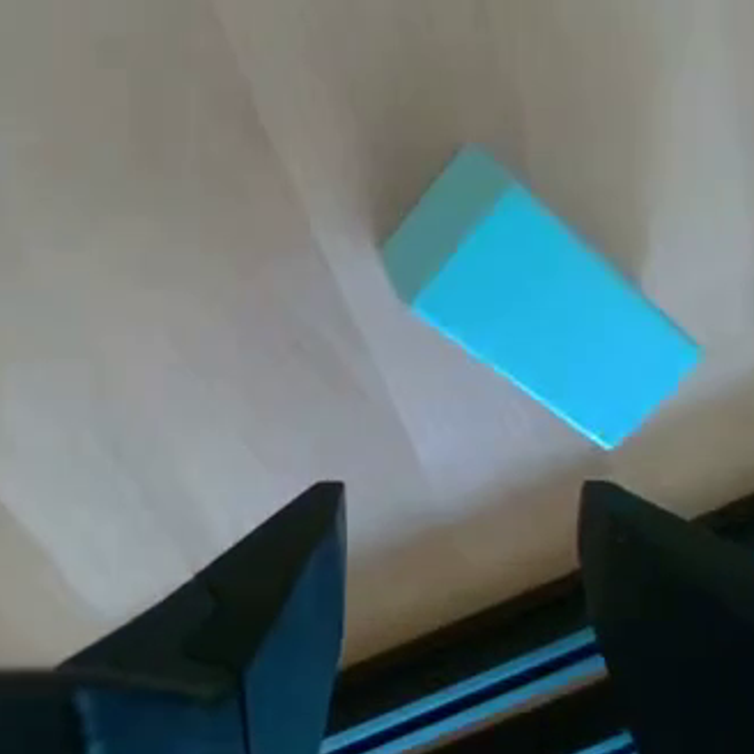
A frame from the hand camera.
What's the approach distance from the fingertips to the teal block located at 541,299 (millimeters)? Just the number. 46
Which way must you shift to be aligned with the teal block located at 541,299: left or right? right
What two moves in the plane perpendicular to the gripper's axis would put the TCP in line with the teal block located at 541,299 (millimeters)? 20 right and 24 up
